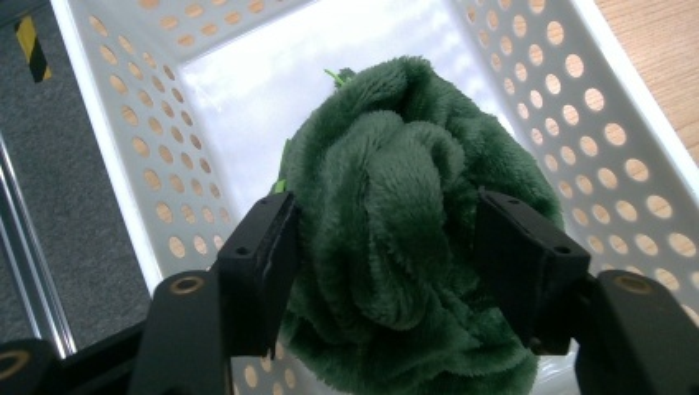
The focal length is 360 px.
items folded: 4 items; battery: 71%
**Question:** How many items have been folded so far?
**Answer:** So far, 4 items have been folded.

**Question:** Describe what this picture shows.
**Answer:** A black two-fingered gripper is over a crumpled, fuzzy dark green cloth in a white plastic basket with round holes in its sides.

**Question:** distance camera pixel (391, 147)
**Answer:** It's about 94 millimetres away.

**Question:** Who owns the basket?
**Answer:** The photo can't tell me that.

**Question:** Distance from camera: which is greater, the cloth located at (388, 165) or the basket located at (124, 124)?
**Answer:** My answer is the basket.

